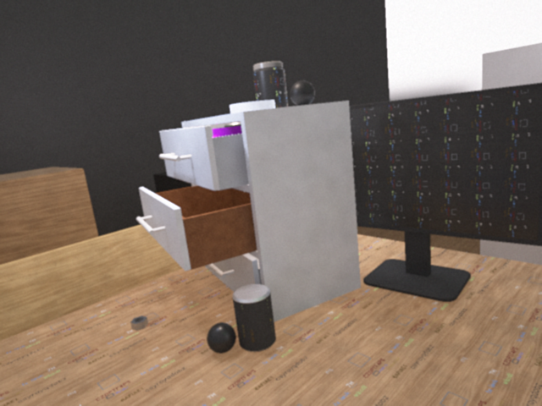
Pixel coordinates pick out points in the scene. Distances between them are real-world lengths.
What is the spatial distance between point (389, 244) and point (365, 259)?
144 millimetres

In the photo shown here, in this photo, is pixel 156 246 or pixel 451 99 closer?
pixel 451 99

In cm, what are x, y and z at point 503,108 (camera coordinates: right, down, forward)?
(45.1, -18.3, 73.1)

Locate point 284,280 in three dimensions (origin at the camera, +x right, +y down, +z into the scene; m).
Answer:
(0.030, 0.168, 0.817)

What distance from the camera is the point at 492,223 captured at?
0.792m

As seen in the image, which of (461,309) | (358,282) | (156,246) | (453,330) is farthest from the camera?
(156,246)

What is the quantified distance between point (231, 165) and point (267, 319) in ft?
1.003

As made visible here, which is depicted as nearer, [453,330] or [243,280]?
[453,330]

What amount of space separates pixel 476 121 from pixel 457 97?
0.203 feet

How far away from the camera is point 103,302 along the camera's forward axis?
1.015m

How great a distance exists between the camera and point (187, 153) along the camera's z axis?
84.3 centimetres

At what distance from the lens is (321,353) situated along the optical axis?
0.695 m

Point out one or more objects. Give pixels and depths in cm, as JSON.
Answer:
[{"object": "ball", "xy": [302, 93], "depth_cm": 83.3}, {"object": "jar", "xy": [270, 83], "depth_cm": 96.0}, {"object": "nut", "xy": [139, 323], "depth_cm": 84.8}]

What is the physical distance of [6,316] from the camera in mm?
1072

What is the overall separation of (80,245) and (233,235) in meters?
0.680

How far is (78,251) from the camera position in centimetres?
119.1

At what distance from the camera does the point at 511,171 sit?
0.747m

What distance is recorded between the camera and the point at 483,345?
0.664m
